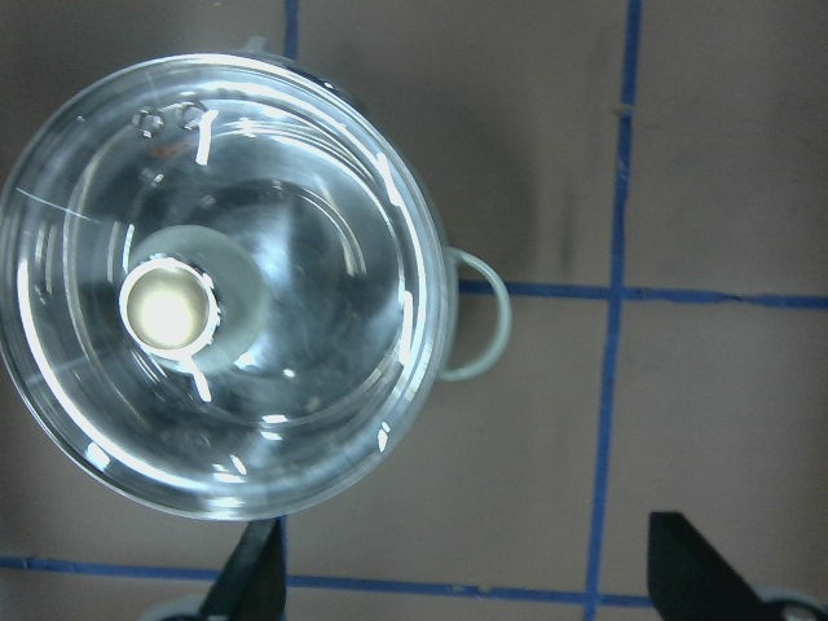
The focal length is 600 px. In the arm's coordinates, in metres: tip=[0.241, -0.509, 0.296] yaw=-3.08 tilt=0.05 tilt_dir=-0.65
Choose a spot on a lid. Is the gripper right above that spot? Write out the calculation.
Lid: pixel (225, 294)
Spot straight below the gripper: (448, 362)
Gap right in the image ~ -0.101 m
Gap up in the image ~ 0.060 m
Image right, in the arm's axes = (cos(yaw), sin(yaw)) = (cos(-3.08), sin(-3.08)) = (-0.998, -0.062)
Image up, in the arm's axes = (-sin(yaw), cos(yaw)) = (0.062, -0.998)
Move = gap right * image right + gap up * image up = -0.101 * (-0.998, -0.062) + 0.060 * (0.062, -0.998) = (0.105, -0.054) m
New position = tip + move = (0.241, -0.509) + (0.105, -0.054) = (0.346, -0.563) m
Length of the move = sqrt(0.105**2 + (-0.054)**2) = 0.118 m
Lined up (within 0.02 m)? 0.118 >= 0.02, so no
